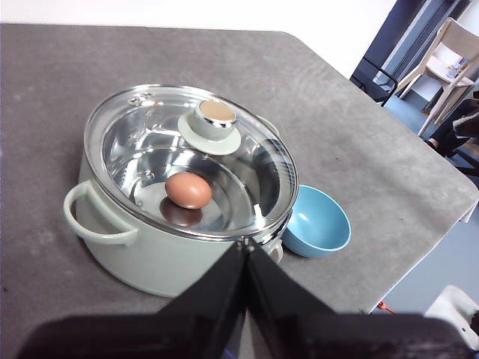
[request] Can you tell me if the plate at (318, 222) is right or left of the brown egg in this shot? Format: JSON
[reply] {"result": "right"}
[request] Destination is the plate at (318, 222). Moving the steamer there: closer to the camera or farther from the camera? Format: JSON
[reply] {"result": "farther"}
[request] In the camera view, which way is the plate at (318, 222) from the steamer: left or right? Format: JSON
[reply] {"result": "right"}
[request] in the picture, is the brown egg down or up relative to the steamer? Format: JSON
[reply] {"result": "up"}
